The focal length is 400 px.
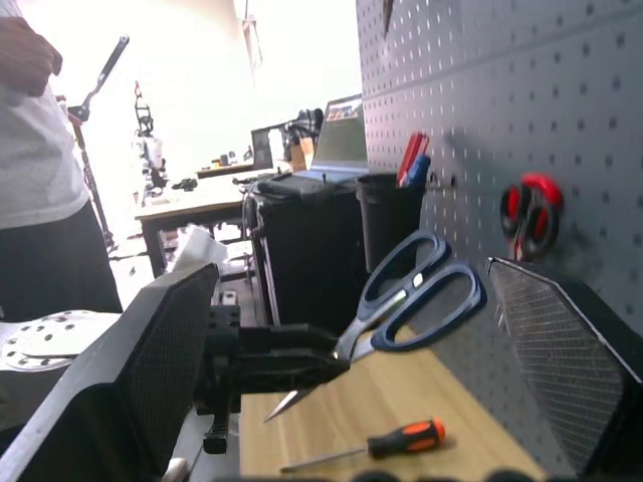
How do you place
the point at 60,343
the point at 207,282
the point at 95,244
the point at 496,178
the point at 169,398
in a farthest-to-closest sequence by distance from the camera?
the point at 95,244 → the point at 496,178 → the point at 60,343 → the point at 207,282 → the point at 169,398

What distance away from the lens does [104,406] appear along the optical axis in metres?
0.060

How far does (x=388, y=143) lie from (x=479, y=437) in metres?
0.407

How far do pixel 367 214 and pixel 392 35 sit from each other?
263mm

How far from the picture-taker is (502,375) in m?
0.409

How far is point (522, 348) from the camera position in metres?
0.092

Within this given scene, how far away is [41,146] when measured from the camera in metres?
0.862

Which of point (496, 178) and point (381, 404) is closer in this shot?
point (496, 178)

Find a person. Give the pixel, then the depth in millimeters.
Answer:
(41, 152), 865 millimeters

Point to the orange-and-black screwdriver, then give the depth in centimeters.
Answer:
(387, 442), 41.6 centimeters

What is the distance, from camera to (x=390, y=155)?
60.7cm

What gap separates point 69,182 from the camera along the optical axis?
0.916m

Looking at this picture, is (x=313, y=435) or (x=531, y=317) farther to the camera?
(x=313, y=435)

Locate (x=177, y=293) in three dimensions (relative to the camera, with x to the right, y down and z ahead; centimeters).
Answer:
(-2.8, 1.1, 8.1)

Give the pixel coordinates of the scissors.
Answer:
(412,295)

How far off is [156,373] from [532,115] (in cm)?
33.0

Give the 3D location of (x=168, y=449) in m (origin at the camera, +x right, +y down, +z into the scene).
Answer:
(-0.028, 0.039, 0.074)

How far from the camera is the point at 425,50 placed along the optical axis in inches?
17.59

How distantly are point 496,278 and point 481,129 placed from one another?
308mm

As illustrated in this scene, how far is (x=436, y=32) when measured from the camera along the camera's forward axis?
419mm
